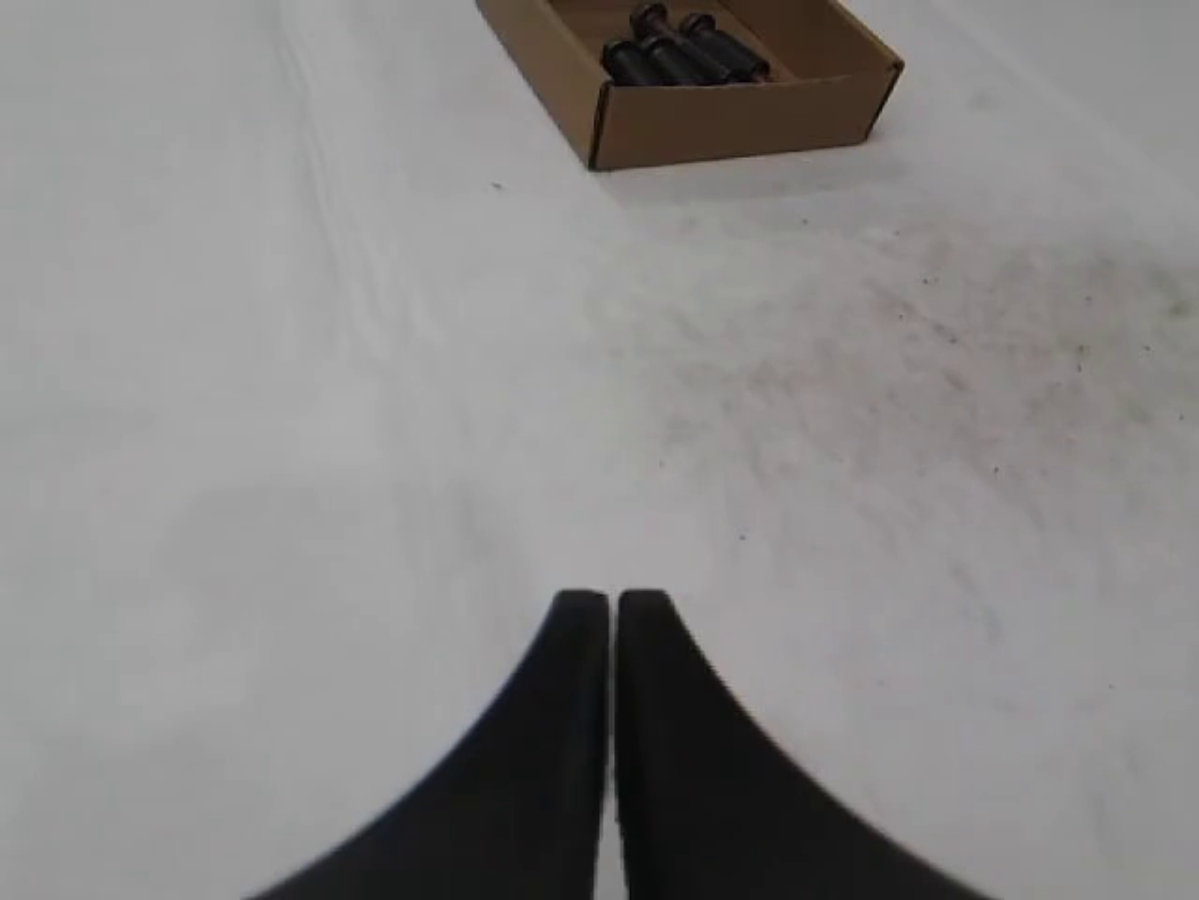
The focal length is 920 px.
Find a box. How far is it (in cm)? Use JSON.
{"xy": [740, 117], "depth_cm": 39.8}
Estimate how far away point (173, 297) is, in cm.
29.1
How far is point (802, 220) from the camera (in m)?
0.392
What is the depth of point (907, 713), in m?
0.241
